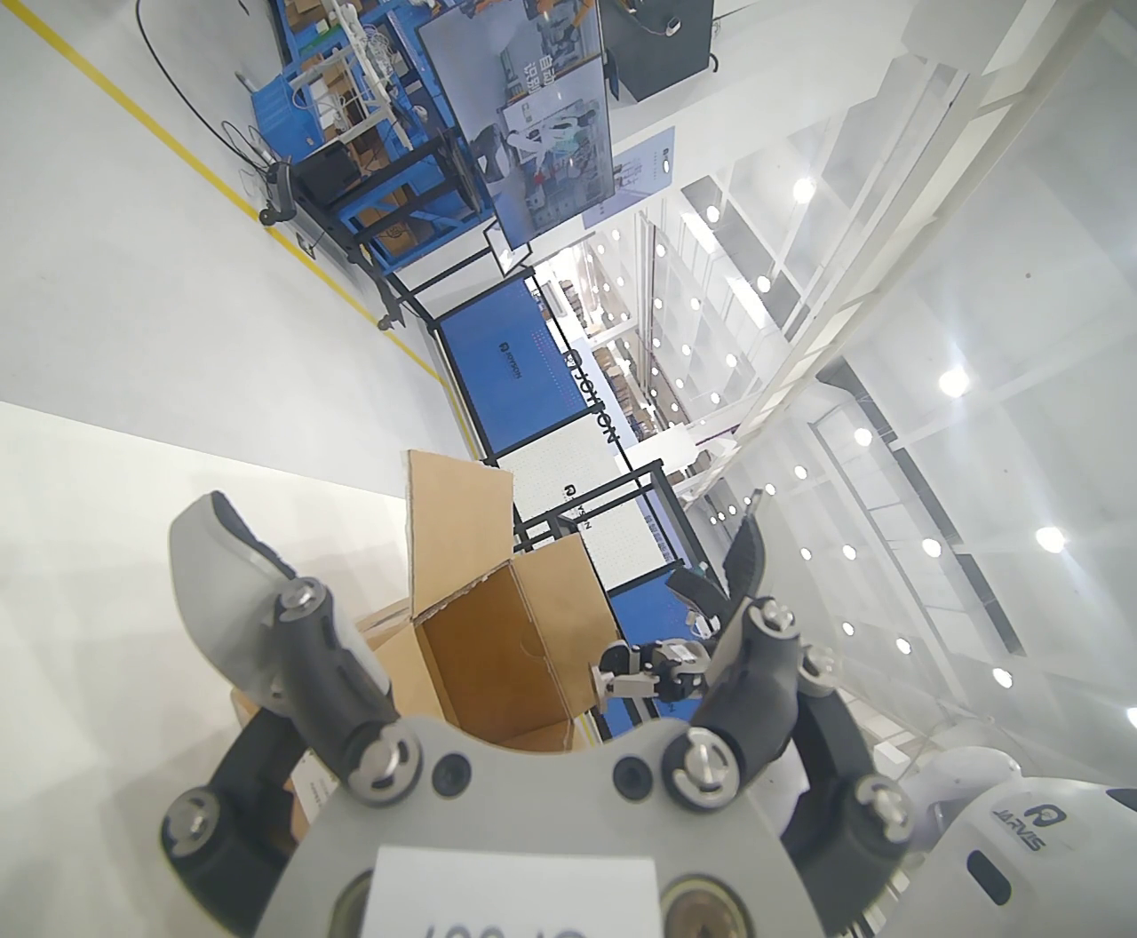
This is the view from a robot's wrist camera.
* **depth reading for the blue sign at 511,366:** 3.65 m
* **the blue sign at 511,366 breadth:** 0.87 m
